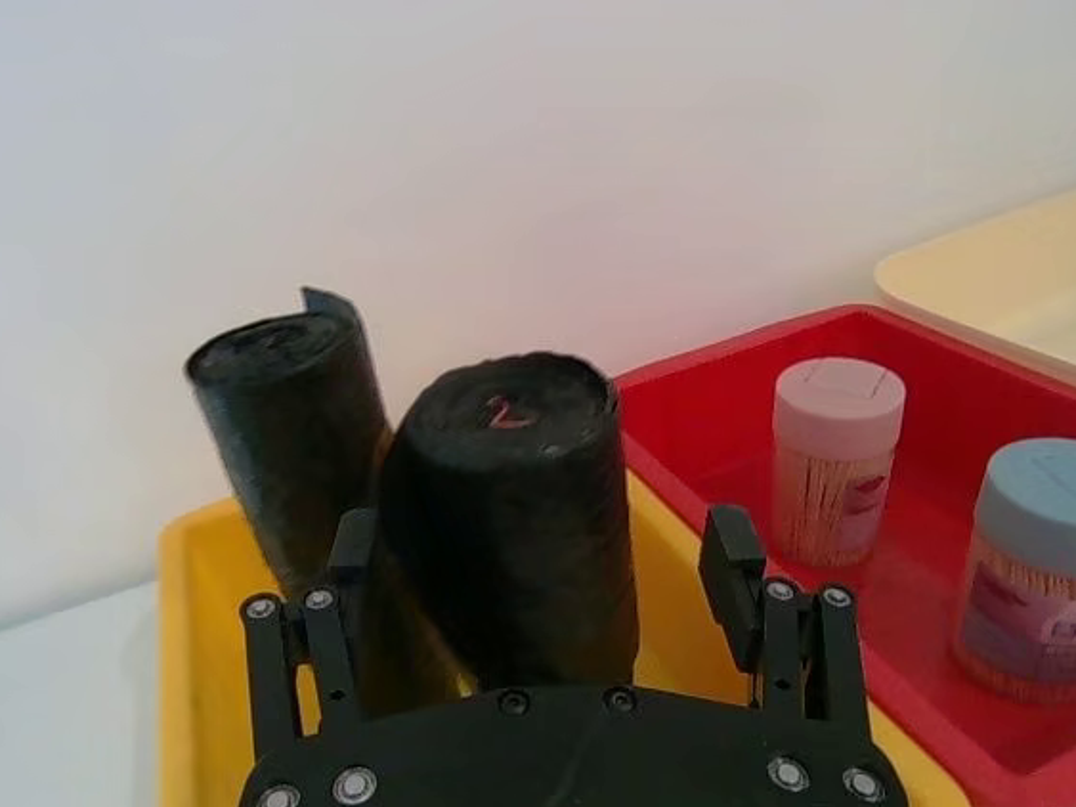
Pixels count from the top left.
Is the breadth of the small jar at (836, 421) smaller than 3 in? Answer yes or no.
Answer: yes
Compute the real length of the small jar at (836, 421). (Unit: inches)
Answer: 3.6 in
